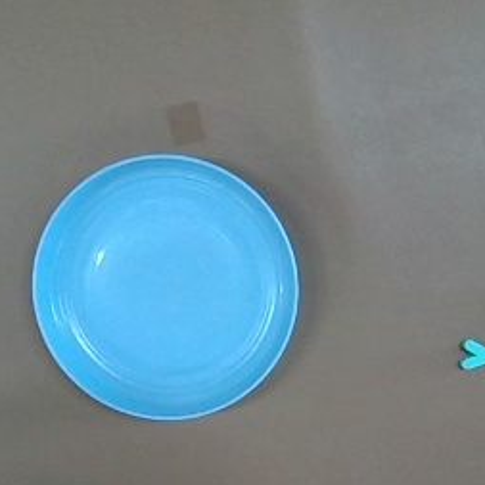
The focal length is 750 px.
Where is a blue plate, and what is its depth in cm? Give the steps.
Pixel: (165, 290)
Edge pixels: (70, 192), (261, 383)
Apparent span = √((261 − 70)² + (383 − 192)²) = 270 px
Actual span ≈ 20.0 cm
Distance from the camera = focal length × actual span ÷ apparent span = 750 × 20.0 ÷ 270 = 55.6 cm
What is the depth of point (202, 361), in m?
0.580
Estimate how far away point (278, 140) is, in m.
0.562
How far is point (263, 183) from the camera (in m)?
0.567
